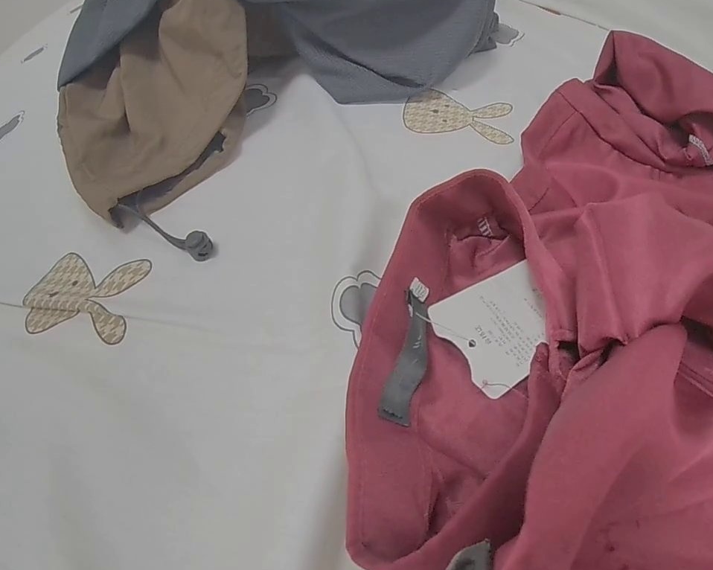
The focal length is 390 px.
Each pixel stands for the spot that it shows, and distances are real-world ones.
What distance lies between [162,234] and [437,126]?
18.0 centimetres

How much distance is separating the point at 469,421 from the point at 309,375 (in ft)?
0.221

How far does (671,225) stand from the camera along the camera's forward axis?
10.2 cm

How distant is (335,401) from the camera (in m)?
0.145

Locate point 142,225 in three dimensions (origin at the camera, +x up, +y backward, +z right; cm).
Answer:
(3.6, -22.2, -12.3)

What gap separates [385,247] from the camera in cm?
19.3

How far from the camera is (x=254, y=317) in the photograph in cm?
18.0

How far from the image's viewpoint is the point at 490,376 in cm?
14.5

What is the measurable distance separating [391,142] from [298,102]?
3.14 inches

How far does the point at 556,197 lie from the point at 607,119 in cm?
10.3

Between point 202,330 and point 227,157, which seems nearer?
point 202,330

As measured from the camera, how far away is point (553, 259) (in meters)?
0.142

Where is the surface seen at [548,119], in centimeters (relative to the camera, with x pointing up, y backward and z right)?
(11.7, -23.2, 12.0)

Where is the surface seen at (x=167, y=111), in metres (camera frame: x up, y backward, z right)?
(0.117, -0.257, -0.131)

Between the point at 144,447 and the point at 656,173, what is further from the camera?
the point at 656,173

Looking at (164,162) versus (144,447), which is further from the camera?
(164,162)

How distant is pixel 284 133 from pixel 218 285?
118mm

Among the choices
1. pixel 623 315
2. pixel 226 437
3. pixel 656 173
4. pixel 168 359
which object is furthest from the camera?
pixel 656 173

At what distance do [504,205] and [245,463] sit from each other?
0.486 feet

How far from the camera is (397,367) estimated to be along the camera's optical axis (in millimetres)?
138

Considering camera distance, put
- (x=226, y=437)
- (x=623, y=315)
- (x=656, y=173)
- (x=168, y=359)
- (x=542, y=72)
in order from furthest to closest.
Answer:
1. (x=542, y=72)
2. (x=656, y=173)
3. (x=168, y=359)
4. (x=226, y=437)
5. (x=623, y=315)

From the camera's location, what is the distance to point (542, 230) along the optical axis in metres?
0.172

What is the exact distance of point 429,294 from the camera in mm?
165
